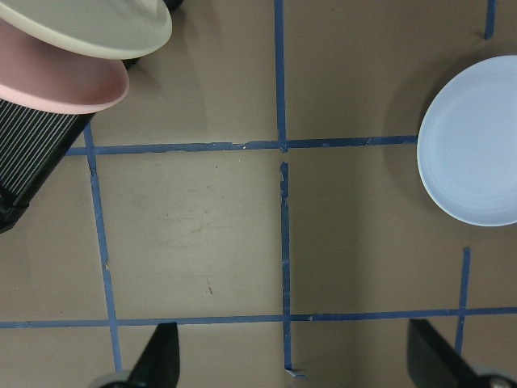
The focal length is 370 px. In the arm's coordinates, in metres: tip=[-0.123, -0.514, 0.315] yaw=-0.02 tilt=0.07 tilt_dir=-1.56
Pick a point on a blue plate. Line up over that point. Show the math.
Blue plate: at (477, 154)
Where the gripper would land: (271, 195)
Gap right in the picture ≈ 0.256 m
Gap up in the picture ≈ 0.046 m
Picture right, in the arm's axes = (cos(yaw), sin(yaw)) = (cos(-0.02), sin(-0.02)) = (1.000, -0.020)
Picture up, in the arm's axes = (-sin(yaw), cos(yaw)) = (0.020, 1.000)
Move = gap right · picture right + gap up · picture up = 0.256 · (1.000, -0.020) + 0.046 · (0.020, 1.000) = (0.257, 0.041) m
Goal = tip + move = (-0.123, -0.514) + (0.257, 0.041) = (0.134, -0.473) m
Distance to move = √(0.257² + 0.041²) = 0.260 m
Lined up to begin with (within 0.02 m)? 0.260 ≥ 0.02, so no
